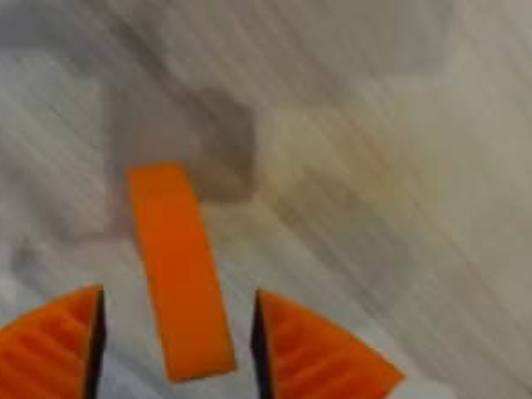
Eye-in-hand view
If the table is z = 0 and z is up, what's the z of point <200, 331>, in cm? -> 8.4cm
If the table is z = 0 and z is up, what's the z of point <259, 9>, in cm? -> 0.0cm
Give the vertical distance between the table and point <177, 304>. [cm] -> 7.9cm
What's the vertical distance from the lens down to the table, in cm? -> 24.4cm
